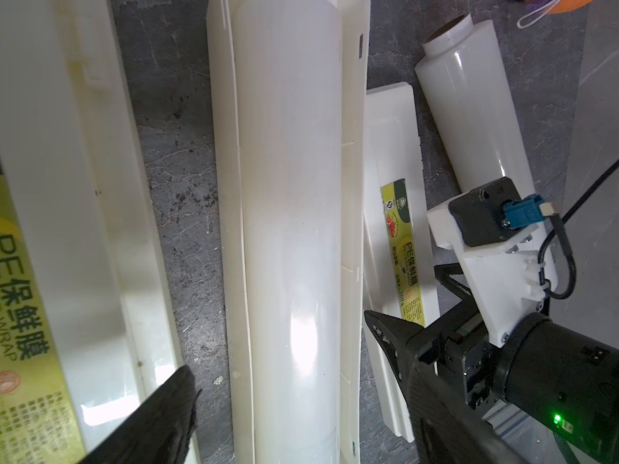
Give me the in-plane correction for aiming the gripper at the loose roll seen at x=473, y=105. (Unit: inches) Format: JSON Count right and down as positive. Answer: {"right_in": 6.1, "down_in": -2.9}
